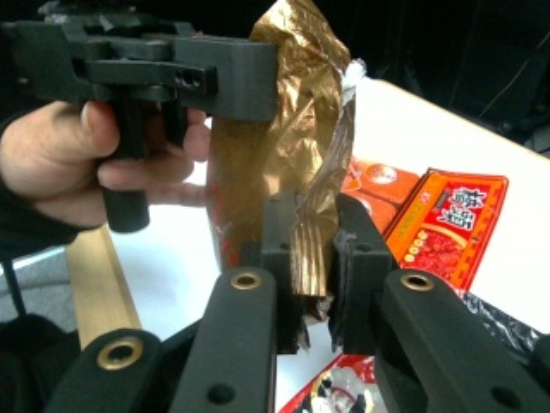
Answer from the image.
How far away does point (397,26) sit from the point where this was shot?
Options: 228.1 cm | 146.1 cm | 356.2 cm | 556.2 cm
146.1 cm
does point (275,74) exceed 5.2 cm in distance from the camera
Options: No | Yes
Yes
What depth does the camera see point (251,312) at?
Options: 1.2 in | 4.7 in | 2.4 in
2.4 in
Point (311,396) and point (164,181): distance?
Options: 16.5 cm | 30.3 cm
16.5 cm
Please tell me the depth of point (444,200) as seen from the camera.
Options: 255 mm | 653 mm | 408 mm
408 mm
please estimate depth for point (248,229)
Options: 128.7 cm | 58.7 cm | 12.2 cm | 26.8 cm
12.2 cm
